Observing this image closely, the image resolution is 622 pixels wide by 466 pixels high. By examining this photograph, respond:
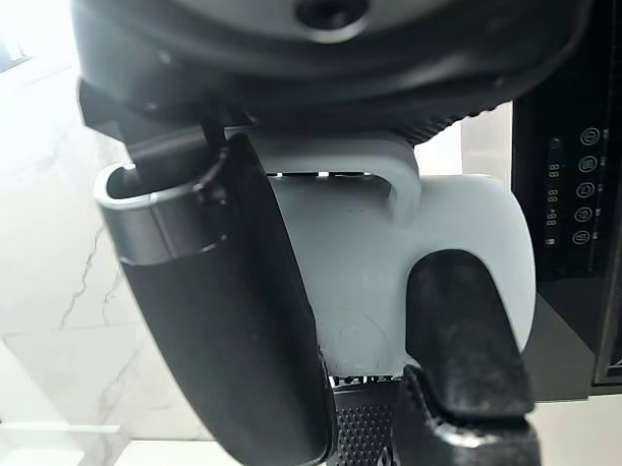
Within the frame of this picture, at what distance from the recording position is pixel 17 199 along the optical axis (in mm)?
780

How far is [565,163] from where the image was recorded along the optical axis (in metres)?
0.297

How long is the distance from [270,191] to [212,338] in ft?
0.109

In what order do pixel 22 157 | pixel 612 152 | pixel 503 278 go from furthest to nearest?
pixel 22 157 > pixel 612 152 > pixel 503 278

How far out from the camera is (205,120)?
53 millimetres

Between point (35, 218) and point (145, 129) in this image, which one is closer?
point (145, 129)

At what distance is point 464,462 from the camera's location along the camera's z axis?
61 mm

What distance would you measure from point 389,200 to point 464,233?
0.83 inches

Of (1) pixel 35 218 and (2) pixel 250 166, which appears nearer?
(2) pixel 250 166

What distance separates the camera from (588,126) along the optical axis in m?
0.277

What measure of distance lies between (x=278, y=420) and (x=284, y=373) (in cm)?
1.3

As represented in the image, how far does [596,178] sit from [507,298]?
0.313 metres

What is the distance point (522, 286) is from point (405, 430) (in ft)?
0.157

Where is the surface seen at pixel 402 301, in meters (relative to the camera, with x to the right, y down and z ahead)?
(0.026, 0.019, 0.086)

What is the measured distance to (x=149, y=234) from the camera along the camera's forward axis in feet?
0.174

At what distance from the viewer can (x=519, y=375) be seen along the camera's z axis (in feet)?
0.217

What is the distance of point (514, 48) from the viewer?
0.154ft

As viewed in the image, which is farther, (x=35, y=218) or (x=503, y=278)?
(x=35, y=218)

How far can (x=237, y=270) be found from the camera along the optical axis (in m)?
0.059

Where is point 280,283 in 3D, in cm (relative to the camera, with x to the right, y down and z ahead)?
(-0.7, 1.1, 6.7)

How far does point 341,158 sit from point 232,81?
0.030 m

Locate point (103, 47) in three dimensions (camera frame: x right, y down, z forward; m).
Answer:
(-0.030, -0.027, 0.044)

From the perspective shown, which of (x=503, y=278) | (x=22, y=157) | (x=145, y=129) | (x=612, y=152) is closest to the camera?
(x=145, y=129)
